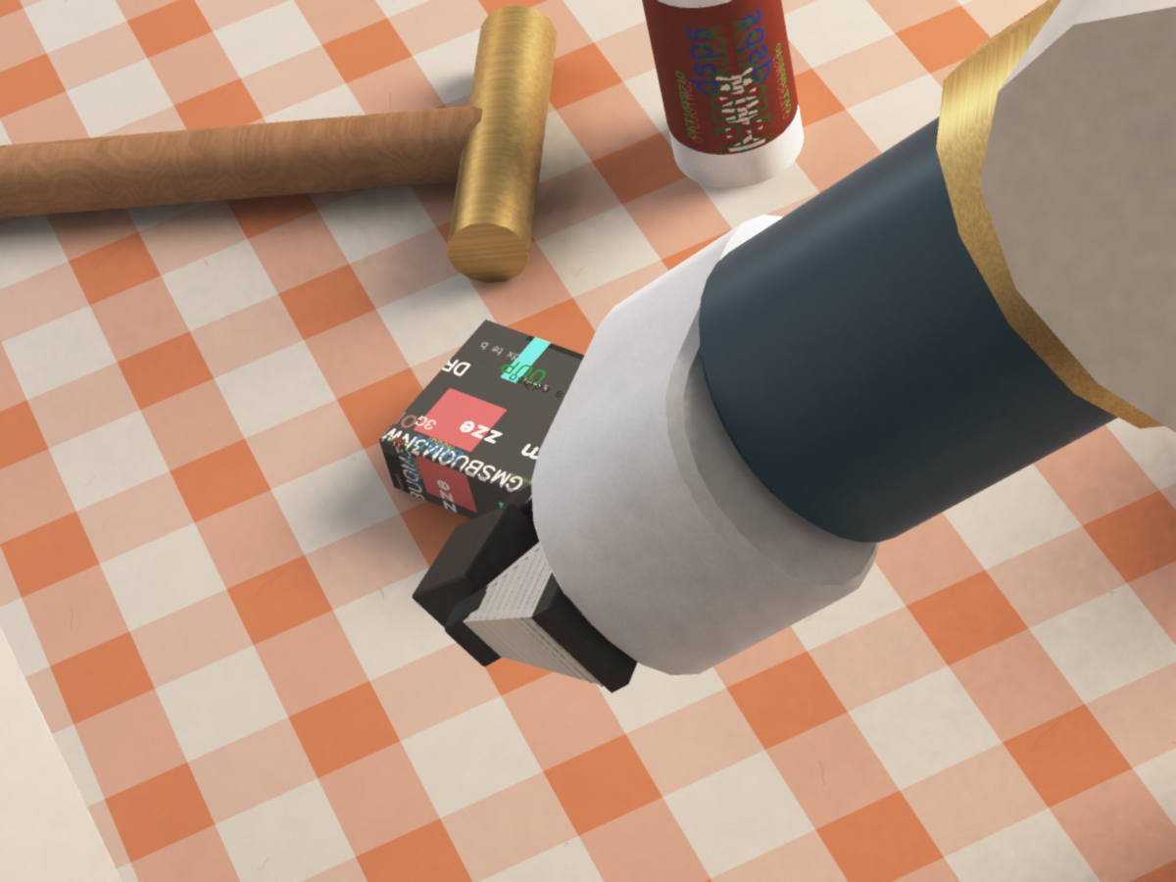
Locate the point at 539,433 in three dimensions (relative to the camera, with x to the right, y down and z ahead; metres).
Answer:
(-0.015, -0.002, 0.943)

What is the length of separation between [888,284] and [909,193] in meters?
0.017

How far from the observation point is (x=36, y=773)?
79.5 cm

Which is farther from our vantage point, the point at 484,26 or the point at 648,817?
the point at 484,26

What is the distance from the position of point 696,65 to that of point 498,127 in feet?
0.250

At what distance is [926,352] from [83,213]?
22.68 inches

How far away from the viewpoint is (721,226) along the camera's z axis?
1.027 m

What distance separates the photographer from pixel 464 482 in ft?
3.091

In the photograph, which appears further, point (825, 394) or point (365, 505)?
point (365, 505)

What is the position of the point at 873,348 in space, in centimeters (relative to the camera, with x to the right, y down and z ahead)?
(5.2, -1.7, 57.2)

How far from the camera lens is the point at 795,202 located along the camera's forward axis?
3.374ft

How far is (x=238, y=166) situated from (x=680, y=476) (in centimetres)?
50.0

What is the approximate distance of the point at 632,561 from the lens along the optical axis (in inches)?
23.64

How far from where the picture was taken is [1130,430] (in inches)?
36.77

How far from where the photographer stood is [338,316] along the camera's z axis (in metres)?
1.029

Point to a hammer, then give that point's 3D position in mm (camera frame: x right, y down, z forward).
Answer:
[336,156], at (-84, -96, 1053)

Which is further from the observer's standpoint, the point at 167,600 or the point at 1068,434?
the point at 167,600

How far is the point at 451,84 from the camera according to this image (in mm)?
1101
